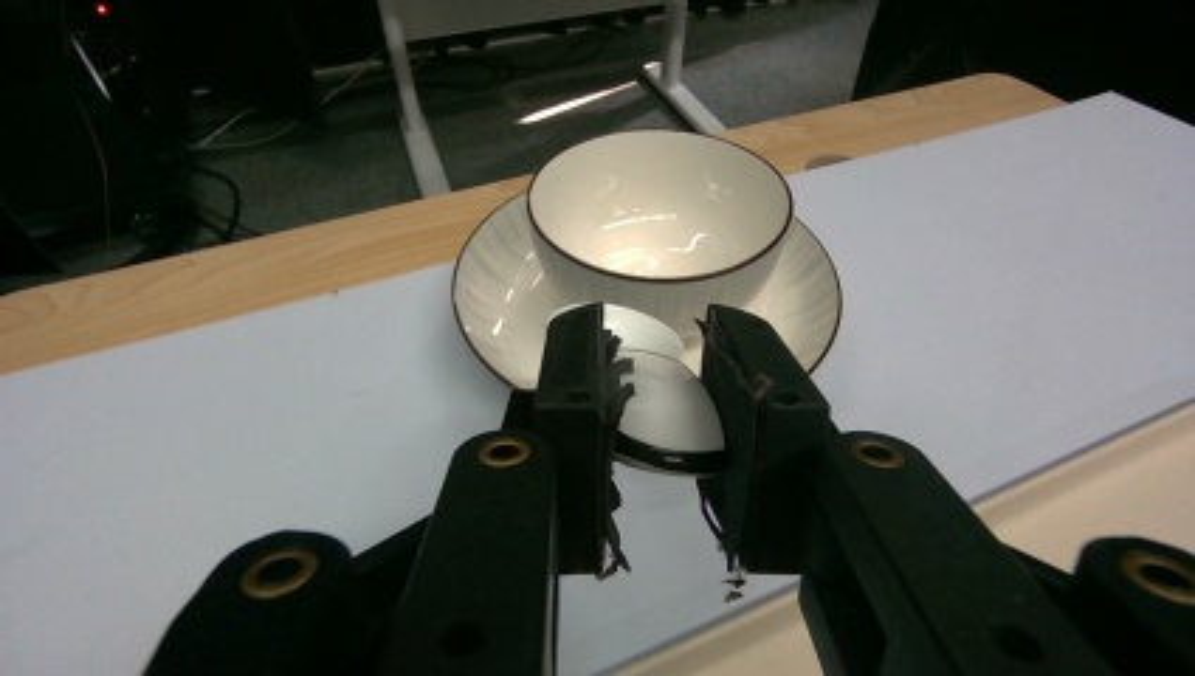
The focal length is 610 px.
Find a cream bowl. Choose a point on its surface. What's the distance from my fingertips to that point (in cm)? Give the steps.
Where the fingertips would meet: pixel (649, 379), depth ≈ 11.4 cm
Cream bowl: pixel (658, 204), depth ≈ 31.1 cm
Forward = object depth - fingertip depth = 31.1 - 11.4 = 19.7 cm
Right of the fingertips ≈ 2.1 cm
Down from the fingertips ≈ -7.6 cm
Total distance = √(forward² + right² + down²) = √(19.7² + 2.1² + (-7.6)²) = 21.2 cm
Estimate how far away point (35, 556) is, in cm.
23.1
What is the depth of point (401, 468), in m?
0.256
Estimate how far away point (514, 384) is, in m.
0.245
